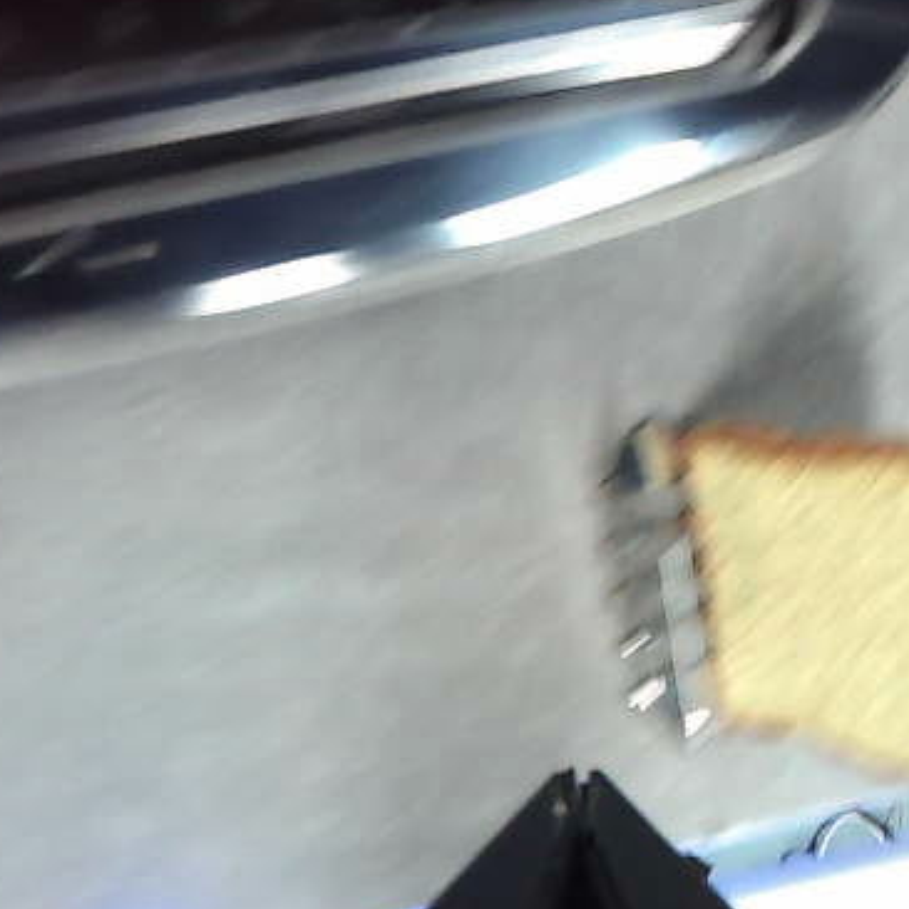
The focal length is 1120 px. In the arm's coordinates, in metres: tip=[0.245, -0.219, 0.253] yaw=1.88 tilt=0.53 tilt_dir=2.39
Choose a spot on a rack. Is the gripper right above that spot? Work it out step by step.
Rack: at (654, 579)
Where the gripper would land: (223, 595)
Error right in the picture ~ 0.155 m
Error up in the picture ~ -0.004 m
Picture right, in the arm's axes = (cos(yaw), sin(yaw)) = (cos(1.88), sin(1.88)) = (-0.304, 0.953)
Picture up, in the arm's axes = (-sin(yaw), cos(yaw)) = (-0.953, -0.304)
Move = error right * picture right + error up * picture up = 0.155 * (-0.304, 0.953) + (-0.004) * (-0.953, -0.304) = (-0.043, 0.149) m
New position = tip + move = (0.245, -0.219) + (-0.043, 0.149) = (0.202, -0.070) m
Length of the move = sqrt((-0.043)**2 + 0.149**2) = 0.155 m
Lined up (within 0.02 m)? 0.155 >= 0.02, so no
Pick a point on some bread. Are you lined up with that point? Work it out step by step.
Bread: at (882, 604)
Where the gripper would land: (223, 595)
Error right in the picture ~ 0.189 m
Error up in the picture ~ -0.007 m
Picture right, in the arm's axes = (cos(yaw), sin(yaw)) = (cos(1.88), sin(1.88)) = (-0.304, 0.953)
Picture up, in the arm's axes = (-sin(yaw), cos(yaw)) = (-0.953, -0.304)
Move = error right * picture right + error up * picture up = 0.189 * (-0.304, 0.953) + (-0.007) * (-0.953, -0.304) = (-0.051, 0.182) m
New position = tip + move = (0.245, -0.219) + (-0.051, 0.182) = (0.194, -0.037) m
Length of the move = sqrt((-0.051)**2 + 0.182**2) = 0.189 m
Lined up (within 0.02 m)? 0.189 >= 0.02, so no
